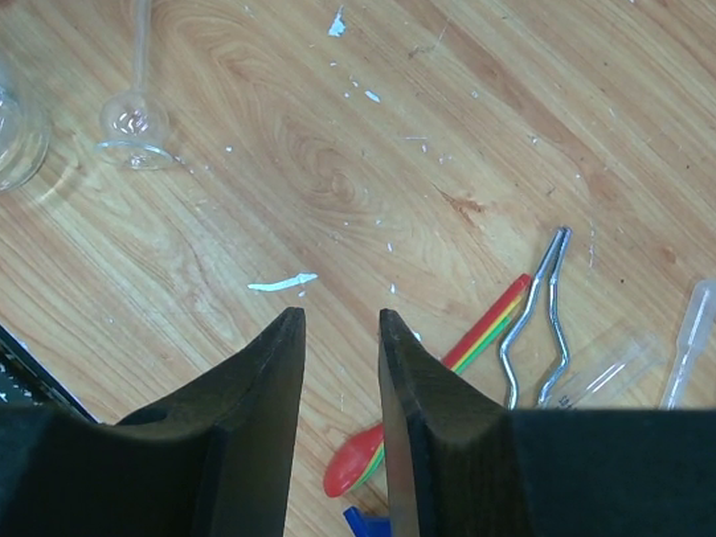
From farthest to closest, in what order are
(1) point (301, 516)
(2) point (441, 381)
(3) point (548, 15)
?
(3) point (548, 15) > (1) point (301, 516) > (2) point (441, 381)

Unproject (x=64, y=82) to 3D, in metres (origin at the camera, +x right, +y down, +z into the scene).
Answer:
(-0.150, -0.095, 0.259)

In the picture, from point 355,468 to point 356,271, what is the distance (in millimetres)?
94

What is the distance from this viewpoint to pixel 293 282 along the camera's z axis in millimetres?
258

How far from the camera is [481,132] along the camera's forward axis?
10.51 inches

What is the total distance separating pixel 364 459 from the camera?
0.799ft

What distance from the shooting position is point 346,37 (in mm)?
267

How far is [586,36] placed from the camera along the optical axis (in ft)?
0.895

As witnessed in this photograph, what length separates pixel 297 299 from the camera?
25.7 cm

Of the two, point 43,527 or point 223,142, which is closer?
point 43,527

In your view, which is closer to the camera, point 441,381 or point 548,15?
point 441,381

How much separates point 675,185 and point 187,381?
0.893 ft

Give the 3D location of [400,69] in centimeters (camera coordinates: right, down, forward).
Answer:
(2.2, -10.5, 26.7)

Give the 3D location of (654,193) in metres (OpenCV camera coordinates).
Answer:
(0.157, -0.040, 0.269)

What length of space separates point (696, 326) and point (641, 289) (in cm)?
3.2

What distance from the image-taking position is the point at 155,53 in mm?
262

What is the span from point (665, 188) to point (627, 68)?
0.068 meters

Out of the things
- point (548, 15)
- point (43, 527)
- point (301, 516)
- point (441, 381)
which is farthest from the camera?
point (548, 15)

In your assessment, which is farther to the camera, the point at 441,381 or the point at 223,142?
the point at 223,142

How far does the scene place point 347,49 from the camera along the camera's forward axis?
26.6cm

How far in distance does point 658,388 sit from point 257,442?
25.0 cm

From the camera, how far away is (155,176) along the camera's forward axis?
0.847 feet

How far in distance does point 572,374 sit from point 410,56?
0.185 meters
